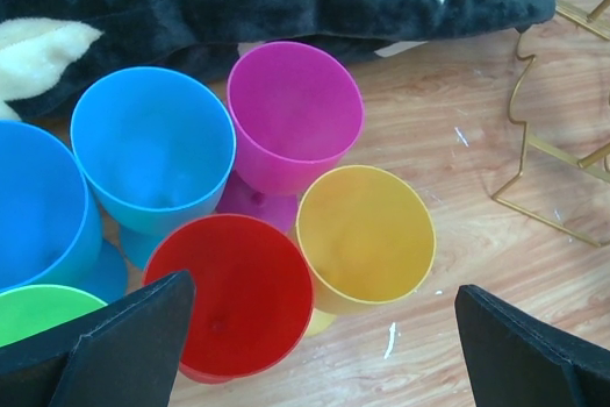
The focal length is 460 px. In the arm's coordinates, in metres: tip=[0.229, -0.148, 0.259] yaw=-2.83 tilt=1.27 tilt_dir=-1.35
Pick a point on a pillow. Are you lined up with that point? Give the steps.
Pillow: pixel (43, 22)
Where the gripper would land if it went straight down: (266, 340)
Offset right in the image ≈ -0.147 m
Offset up in the image ≈ 0.170 m
Image right, in the arm's axes = (cos(yaw), sin(yaw)) = (cos(-2.83), sin(-2.83)) = (-0.952, -0.307)
Image up, in the arm's axes = (-sin(yaw), cos(yaw)) = (0.307, -0.952)
Move = offset right × image right + offset up × image up = -0.147 × (-0.952, -0.307) + 0.170 × (0.307, -0.952) = (0.192, -0.117) m
New position = tip + move = (0.229, -0.148) + (0.192, -0.117) = (0.421, -0.265) m
Distance to move = √(0.192² + (-0.117)²) = 0.225 m
Lined up (within 0.02 m)? 0.225 ≥ 0.02, so no
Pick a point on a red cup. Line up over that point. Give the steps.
Red cup: pixel (250, 272)
Where the gripper would land if it went straight down: (266, 340)
Offset right in the image ≈ -0.011 m
Offset up in the image ≈ 0.042 m
Image right, in the arm's axes = (cos(yaw), sin(yaw)) = (cos(-2.83), sin(-2.83)) = (-0.952, -0.307)
Image up, in the arm's axes = (-sin(yaw), cos(yaw)) = (0.307, -0.952)
Move = offset right × image right + offset up × image up = -0.011 × (-0.952, -0.307) + 0.042 × (0.307, -0.952) = (0.023, -0.037) m
New position = tip + move = (0.229, -0.148) + (0.023, -0.037) = (0.252, -0.185) m
Distance to move = √(0.023² + (-0.037)²) = 0.044 m
Lined up before the move (within 0.02 m)? 0.044 ≥ 0.02, so no
